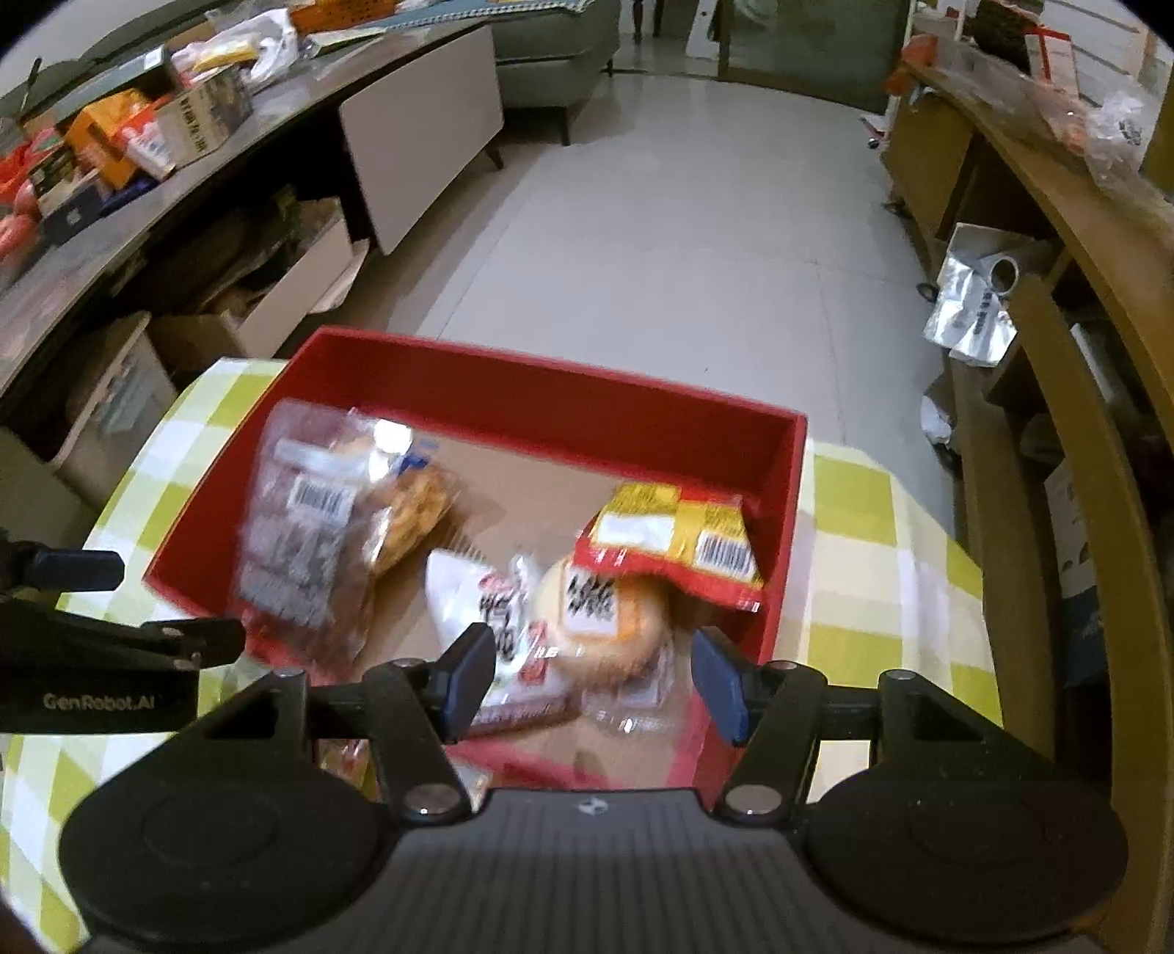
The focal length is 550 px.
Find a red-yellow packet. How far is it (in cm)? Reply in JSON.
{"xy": [687, 538], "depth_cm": 21.7}
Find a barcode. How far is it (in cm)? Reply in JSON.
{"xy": [719, 555], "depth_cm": 21.4}
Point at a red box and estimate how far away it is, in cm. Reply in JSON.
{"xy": [625, 425], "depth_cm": 28.0}
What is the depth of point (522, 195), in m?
1.023
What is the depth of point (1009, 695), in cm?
34.8
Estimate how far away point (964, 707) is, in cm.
6.8
